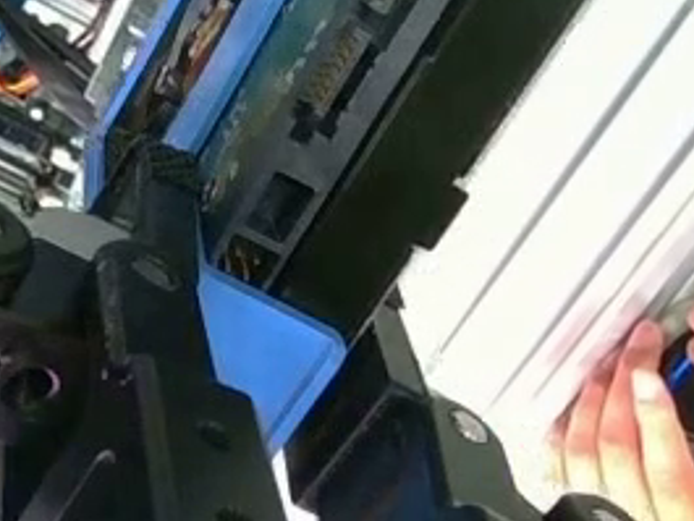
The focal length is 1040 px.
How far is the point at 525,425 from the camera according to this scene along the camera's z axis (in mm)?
540

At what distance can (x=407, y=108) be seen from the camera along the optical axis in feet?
0.402

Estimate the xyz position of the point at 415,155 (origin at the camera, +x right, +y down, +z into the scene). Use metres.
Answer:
(0.008, -0.012, 0.125)

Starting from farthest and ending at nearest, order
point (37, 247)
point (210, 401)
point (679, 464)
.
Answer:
point (679, 464) → point (37, 247) → point (210, 401)

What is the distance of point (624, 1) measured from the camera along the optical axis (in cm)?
46.5

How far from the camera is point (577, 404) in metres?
0.525

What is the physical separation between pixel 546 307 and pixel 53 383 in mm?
426

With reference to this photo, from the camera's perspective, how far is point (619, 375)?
507 millimetres

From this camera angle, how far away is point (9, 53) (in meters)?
0.403

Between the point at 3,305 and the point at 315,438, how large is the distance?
0.151 feet

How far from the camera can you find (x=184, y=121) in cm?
16.9

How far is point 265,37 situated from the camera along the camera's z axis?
0.504 feet

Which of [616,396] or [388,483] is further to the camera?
[616,396]

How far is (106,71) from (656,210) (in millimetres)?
296

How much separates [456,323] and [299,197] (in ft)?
1.272

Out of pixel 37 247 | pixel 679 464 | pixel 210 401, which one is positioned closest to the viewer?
pixel 210 401

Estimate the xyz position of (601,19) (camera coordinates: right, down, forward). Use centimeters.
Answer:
(10.6, -10.2, 46.7)

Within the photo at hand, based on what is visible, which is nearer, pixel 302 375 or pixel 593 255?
pixel 302 375

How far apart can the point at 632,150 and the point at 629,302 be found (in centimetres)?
7.6

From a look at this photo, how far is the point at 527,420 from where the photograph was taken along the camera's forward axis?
0.539 m

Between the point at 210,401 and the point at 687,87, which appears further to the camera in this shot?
the point at 687,87

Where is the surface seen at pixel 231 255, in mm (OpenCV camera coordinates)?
(-15, -1, 133)

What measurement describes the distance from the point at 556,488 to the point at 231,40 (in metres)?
0.423
